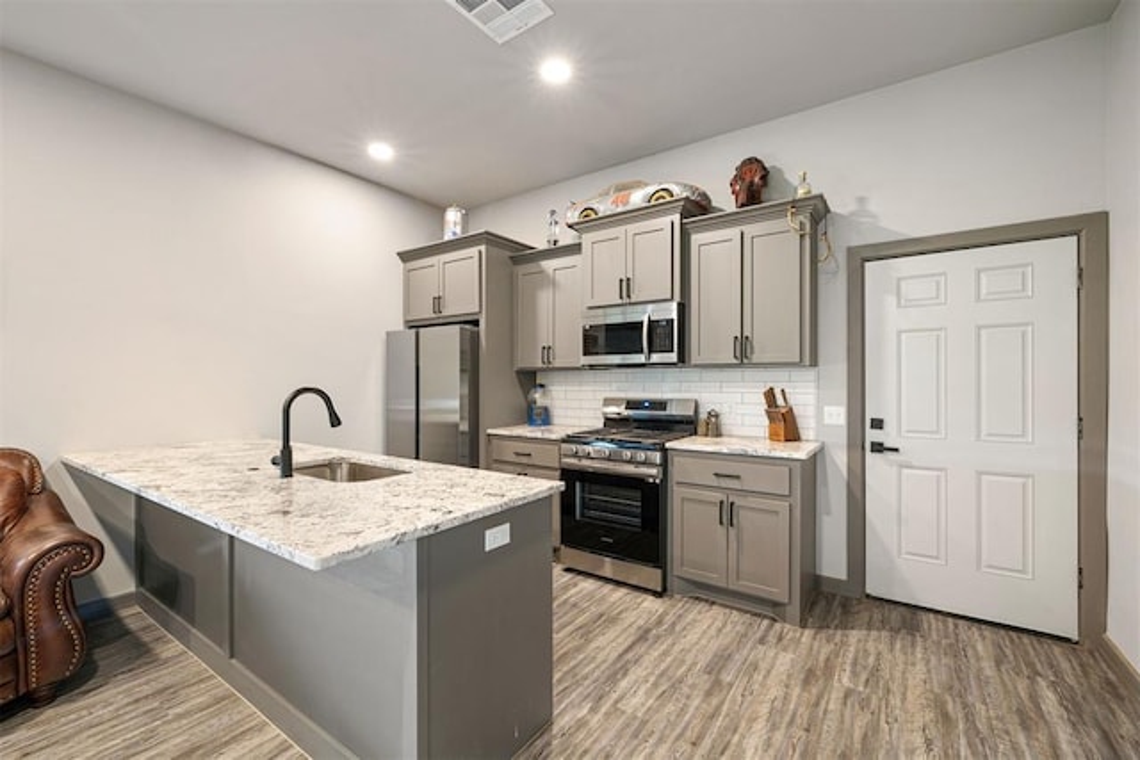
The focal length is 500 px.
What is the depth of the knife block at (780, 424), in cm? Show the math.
Edge pixels: (782, 405), (782, 442)
Real size ≈ 22.5 cm
Apparent size = 442 - 405 = 37 px
Depth = focal length * real size / apparent size = 500 * 22.5 / 37 = 304.1 cm
